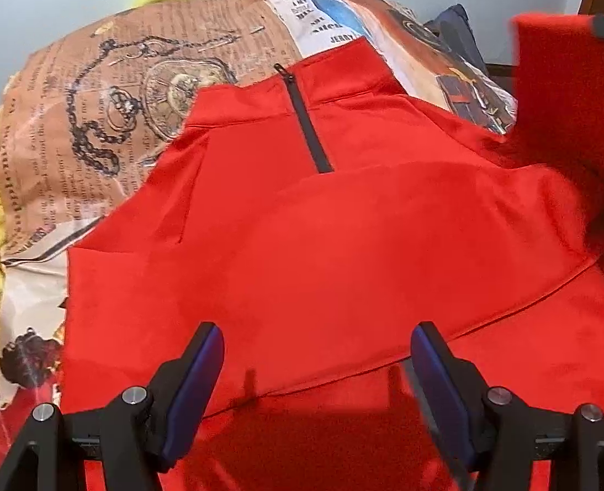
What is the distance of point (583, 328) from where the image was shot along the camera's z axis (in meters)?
0.165

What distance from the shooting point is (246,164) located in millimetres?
293

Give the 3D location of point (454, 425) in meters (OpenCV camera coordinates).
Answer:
(0.038, 0.046, 0.071)

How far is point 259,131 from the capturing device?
30.0 centimetres

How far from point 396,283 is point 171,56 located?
1.328ft

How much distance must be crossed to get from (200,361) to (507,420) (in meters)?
0.085

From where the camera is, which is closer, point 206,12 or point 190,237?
point 190,237

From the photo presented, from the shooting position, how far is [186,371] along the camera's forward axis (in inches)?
3.41

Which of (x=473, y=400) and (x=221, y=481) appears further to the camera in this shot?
(x=221, y=481)

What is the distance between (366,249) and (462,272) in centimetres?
6.4

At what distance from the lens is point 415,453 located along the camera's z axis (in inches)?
5.67

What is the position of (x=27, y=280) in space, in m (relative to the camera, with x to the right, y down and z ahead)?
(-0.297, 0.038, 0.275)

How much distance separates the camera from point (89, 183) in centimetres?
32.8

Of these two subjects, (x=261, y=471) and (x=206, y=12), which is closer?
(x=261, y=471)

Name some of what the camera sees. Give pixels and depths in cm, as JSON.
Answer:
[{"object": "printed bedspread", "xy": [141, 107], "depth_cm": 34.8}]

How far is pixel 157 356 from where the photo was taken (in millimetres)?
224

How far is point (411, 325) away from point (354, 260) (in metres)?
0.054

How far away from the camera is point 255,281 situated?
226mm
